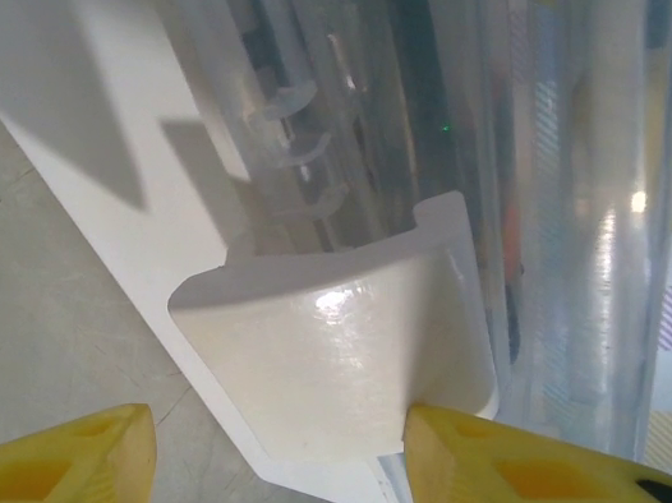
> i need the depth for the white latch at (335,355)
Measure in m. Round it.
roughly 0.08 m
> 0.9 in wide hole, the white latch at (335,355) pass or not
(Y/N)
N
